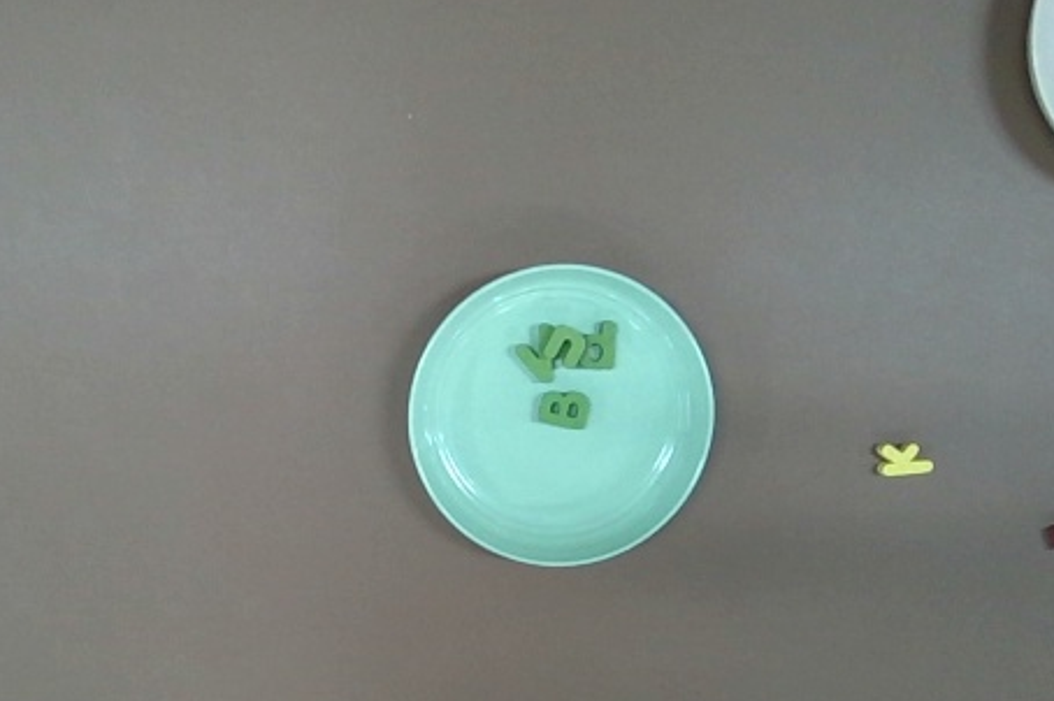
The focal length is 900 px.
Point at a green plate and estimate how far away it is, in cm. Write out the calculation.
Pixel: (546, 495)
Endpoints: (409, 415), (713, 415)
Size in the image = 713 - 409 = 304 px
Actual size ~ 20.0 cm
Distance = focal length * actual size / size in the image = 900 * 20.0 / 304 = 59.2 cm
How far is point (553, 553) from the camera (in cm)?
61.0
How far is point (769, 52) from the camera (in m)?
0.578
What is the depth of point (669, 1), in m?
0.575
